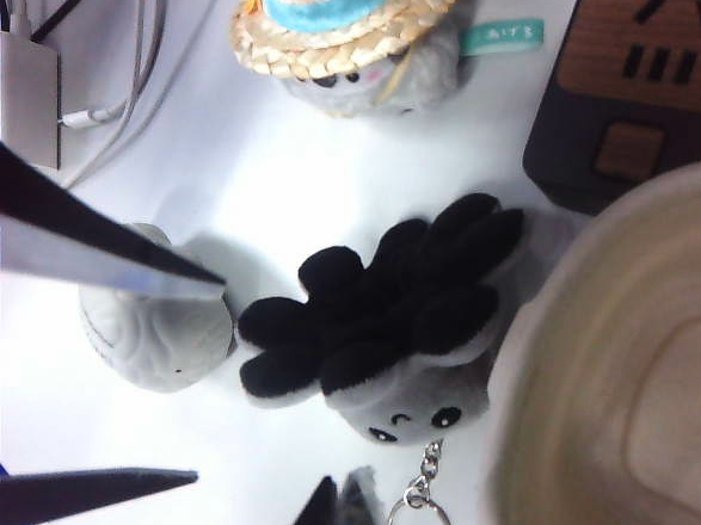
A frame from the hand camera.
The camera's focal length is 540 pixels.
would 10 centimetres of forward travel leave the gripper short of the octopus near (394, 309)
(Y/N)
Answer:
N
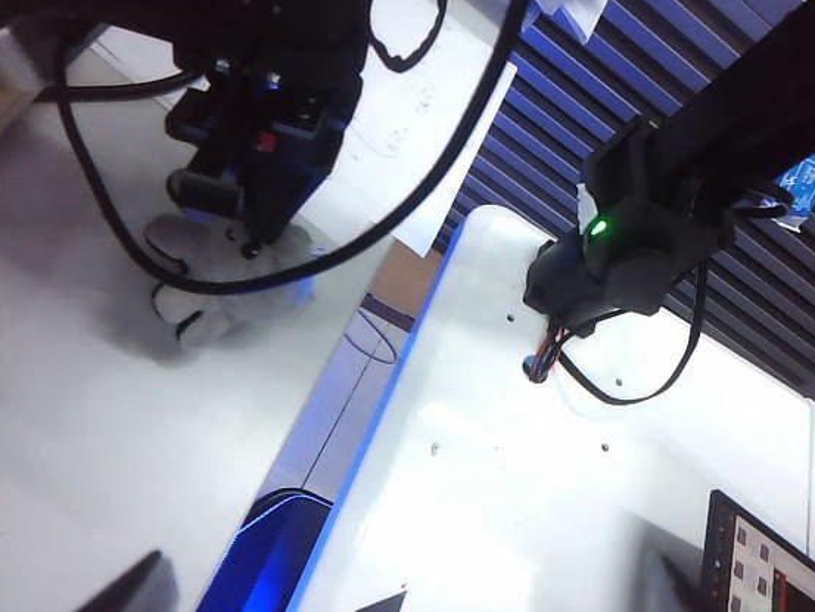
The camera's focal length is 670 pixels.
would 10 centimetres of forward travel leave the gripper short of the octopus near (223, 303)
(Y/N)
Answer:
Y
